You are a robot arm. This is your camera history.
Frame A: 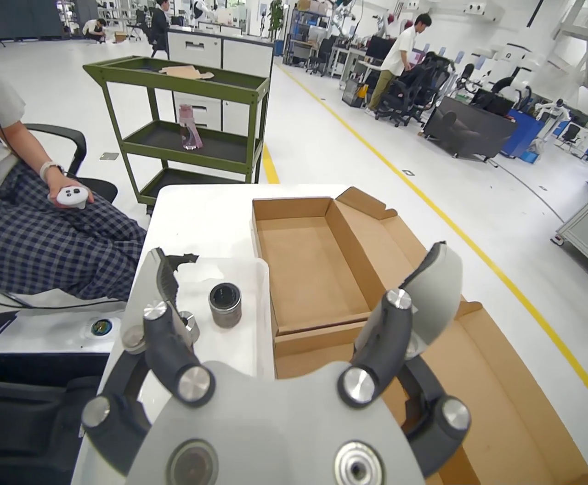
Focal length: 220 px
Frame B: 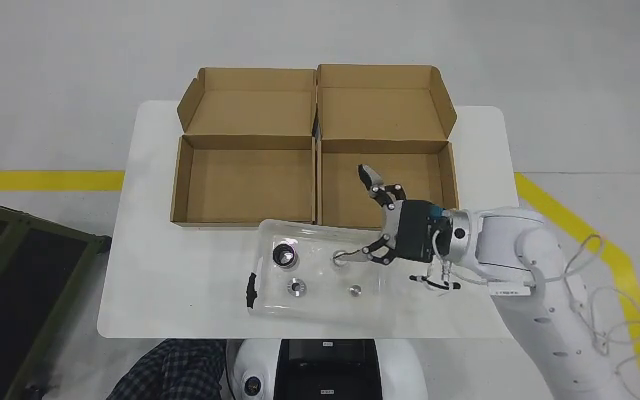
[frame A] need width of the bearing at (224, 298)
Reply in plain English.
The real-world width of the bearing at (224, 298) is close to 5 cm.

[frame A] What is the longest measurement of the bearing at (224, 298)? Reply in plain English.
The estimate for the length of the bearing at (224, 298) is 8 cm.

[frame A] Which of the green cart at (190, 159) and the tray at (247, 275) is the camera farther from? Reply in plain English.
Of the pair the green cart at (190, 159) and the tray at (247, 275), the one farther out is the green cart.

